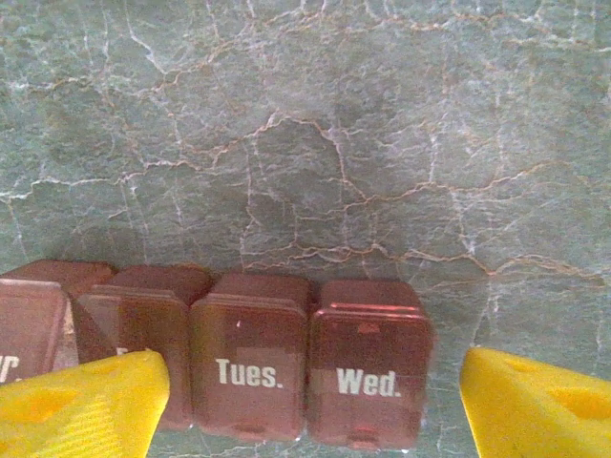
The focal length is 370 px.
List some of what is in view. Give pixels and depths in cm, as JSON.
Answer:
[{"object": "strip", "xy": [310, 405], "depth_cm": 9.0}]

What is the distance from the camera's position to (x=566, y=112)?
0.302 feet

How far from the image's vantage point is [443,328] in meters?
0.108

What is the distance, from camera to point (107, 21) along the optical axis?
0.311ft

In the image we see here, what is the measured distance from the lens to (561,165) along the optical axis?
95 millimetres

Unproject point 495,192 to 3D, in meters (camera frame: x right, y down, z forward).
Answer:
(0.049, -0.009, 0.098)

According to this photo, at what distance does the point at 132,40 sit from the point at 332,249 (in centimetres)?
7.6

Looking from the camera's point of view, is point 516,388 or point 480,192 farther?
point 480,192

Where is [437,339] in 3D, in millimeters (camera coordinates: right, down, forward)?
(38, 33, 109)

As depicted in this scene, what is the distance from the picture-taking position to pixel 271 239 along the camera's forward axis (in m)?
0.106

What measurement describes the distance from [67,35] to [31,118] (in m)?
0.025

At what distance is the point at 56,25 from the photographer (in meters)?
0.096

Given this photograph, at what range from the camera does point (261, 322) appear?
86mm

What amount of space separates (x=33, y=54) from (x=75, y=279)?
61 mm

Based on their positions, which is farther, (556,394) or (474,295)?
(474,295)

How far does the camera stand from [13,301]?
0.089 metres

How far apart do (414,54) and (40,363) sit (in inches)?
4.55
